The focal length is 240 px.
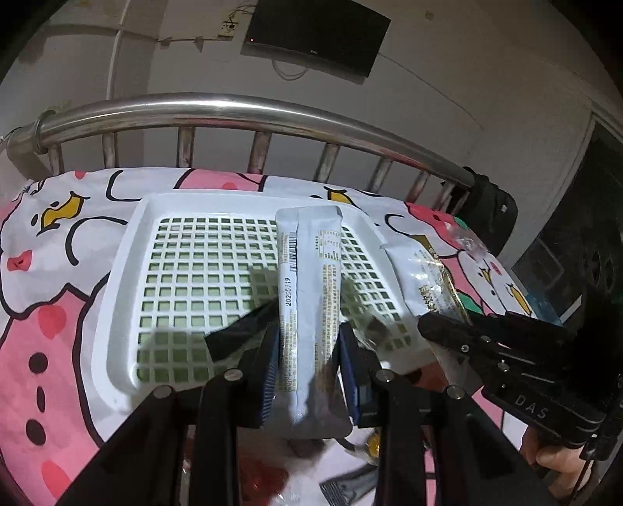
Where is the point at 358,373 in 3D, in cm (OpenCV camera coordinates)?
(1.8, 3.9, 8.1)

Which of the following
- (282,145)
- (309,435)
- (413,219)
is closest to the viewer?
(309,435)

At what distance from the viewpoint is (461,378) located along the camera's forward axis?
0.13m

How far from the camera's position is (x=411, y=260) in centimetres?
15.7

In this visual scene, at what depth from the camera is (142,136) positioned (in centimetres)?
98.0

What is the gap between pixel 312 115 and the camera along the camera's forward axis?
35.9cm

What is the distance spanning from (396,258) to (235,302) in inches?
5.55

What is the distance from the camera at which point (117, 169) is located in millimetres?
275

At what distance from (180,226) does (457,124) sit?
221.7 cm

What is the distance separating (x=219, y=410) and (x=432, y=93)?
6.669 feet

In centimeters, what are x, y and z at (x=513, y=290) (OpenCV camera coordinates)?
(53.5, 5.8, 45.2)

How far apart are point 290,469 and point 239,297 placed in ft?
0.51

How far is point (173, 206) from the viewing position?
25.9cm

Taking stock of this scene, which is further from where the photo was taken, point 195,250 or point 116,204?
point 116,204

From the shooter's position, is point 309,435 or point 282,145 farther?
point 282,145

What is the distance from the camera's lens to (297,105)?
1.142 feet

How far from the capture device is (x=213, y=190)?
28.1cm

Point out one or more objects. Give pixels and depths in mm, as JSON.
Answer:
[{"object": "grey snack packet", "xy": [310, 273], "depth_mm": 127}, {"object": "white lattice basket", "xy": [117, 296], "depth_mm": 145}, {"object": "steel bed rail", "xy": [234, 113], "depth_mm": 310}]
